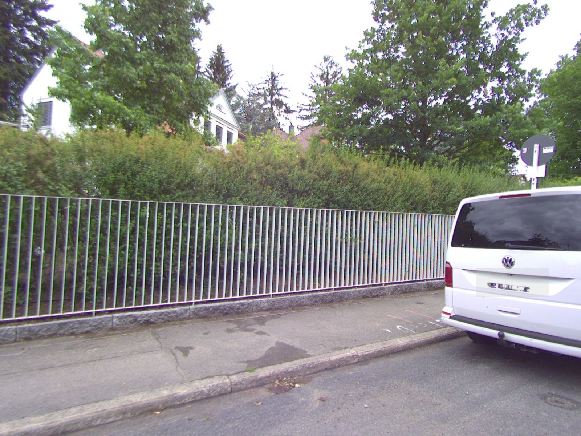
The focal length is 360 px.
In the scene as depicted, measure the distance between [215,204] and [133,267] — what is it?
153cm

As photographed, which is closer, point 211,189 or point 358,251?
point 211,189

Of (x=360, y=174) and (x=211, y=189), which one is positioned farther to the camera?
(x=360, y=174)

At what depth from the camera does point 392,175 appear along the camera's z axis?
794 cm

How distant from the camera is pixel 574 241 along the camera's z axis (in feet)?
11.5

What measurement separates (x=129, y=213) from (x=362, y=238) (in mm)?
4330

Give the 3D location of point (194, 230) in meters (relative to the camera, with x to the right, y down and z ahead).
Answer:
(-1.50, 0.19, 5.58)

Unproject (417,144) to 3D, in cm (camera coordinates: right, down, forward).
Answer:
(455, -253, 1291)

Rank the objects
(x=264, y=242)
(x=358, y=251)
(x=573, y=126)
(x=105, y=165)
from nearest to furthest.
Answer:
(x=105, y=165), (x=264, y=242), (x=358, y=251), (x=573, y=126)

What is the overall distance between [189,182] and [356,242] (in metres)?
3.64

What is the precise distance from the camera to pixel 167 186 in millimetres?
5253

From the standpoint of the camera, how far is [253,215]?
636 cm

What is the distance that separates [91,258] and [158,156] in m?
1.67

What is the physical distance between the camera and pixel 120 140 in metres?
4.89

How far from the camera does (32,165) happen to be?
447cm

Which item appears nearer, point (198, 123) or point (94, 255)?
point (94, 255)

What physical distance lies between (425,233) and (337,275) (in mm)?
2586

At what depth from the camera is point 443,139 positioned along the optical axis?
528 inches

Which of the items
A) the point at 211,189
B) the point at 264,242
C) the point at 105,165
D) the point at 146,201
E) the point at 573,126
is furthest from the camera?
the point at 573,126

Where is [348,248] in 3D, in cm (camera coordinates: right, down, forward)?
(119, 60, 735)

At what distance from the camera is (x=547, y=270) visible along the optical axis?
3602 mm

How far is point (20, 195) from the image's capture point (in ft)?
14.1

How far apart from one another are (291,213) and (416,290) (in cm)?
323
